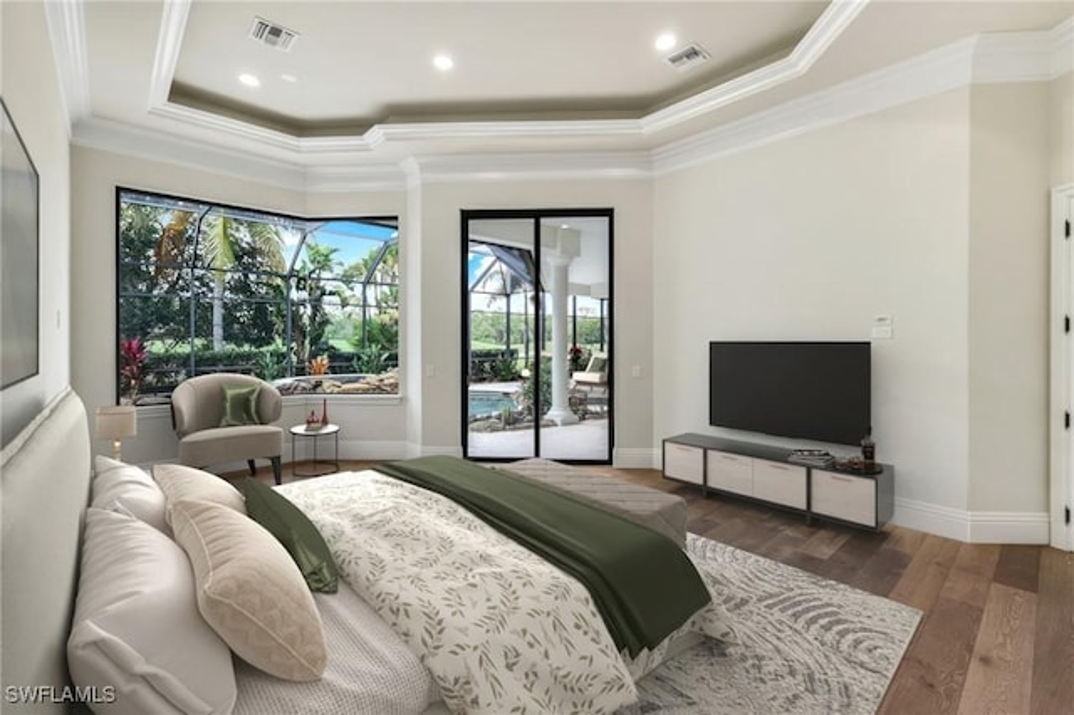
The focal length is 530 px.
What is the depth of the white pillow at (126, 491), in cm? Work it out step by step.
Opposite edges: (97, 456), (169, 536)
Real size ≈ 36.6 cm
Size in pixels = √((169 - 97)² + (536 - 456)²) = 108 px
Depth = focal length · real size / size in pixels = 530 · 36.6 / 108 = 179.6 cm
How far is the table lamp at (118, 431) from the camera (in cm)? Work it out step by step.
Opposite edges: (116, 405), (116, 459)
Real size ≈ 35.1 cm
Size in pixels = 459 - 405 = 54 px
Depth = focal length · real size / size in pixels = 530 · 35.1 / 54 = 344.5 cm
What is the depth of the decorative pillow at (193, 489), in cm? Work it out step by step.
Opposite edges: (152, 468), (245, 513)
Real size ≈ 38.7 cm
Size in pixels = √((245 - 152)² + (513 - 468)²) = 103 px
Depth = focal length · real size / size in pixels = 530 · 38.7 / 103 = 199.1 cm
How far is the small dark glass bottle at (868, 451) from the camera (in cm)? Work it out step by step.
Opposite edges: (870, 427), (870, 470)
Real size ≈ 29.0 cm
Size in pixels = 470 - 427 = 43 px
Depth = focal length · real size / size in pixels = 530 · 29.0 / 43 = 357.4 cm
